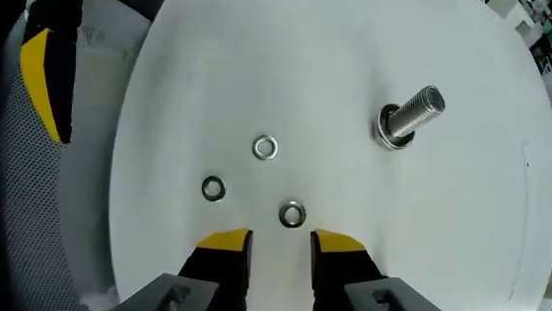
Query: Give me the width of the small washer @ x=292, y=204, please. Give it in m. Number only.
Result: 0.019
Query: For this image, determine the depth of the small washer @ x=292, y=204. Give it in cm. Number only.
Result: 14.3
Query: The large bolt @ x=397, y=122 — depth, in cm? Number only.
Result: 12.8
